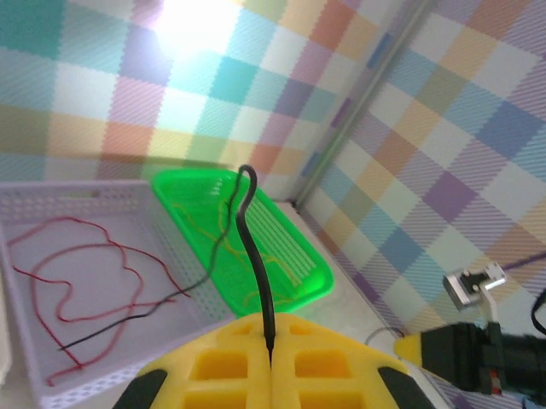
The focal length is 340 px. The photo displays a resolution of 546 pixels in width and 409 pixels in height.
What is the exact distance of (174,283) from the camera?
1.936 feet

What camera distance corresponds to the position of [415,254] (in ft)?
2.646

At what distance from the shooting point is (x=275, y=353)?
7.0 centimetres

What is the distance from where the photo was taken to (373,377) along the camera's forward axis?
0.198ft

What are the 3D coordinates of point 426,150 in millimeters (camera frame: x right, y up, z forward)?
(376, 131, 788)

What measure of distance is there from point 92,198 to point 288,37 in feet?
1.615

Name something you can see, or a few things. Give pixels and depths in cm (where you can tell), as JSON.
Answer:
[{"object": "black cable", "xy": [257, 256]}, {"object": "purple basket", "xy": [111, 192], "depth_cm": 61.1}]

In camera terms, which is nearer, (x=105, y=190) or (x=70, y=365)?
(x=70, y=365)

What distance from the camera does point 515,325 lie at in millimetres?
657

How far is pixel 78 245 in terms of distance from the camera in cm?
56.1

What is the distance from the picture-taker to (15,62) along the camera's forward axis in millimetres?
478

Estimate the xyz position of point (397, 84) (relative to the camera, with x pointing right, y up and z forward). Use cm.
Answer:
(32.6, 30.6, 84.3)

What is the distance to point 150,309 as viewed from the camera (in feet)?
1.741

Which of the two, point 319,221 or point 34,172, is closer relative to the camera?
point 34,172

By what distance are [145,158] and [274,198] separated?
0.437 meters

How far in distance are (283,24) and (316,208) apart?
1.797ft

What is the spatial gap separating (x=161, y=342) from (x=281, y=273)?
0.299 m

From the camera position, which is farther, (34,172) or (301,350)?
(34,172)
